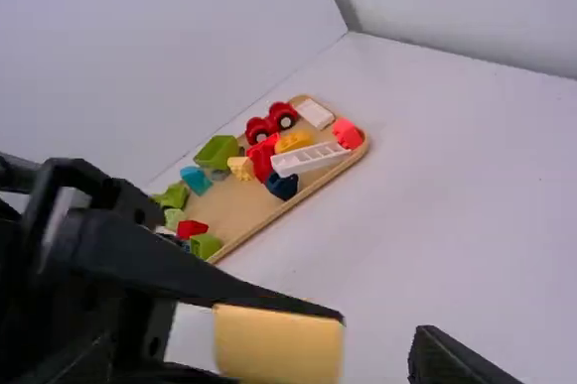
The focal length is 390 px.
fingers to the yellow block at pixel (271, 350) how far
roughly 0.4 centimetres
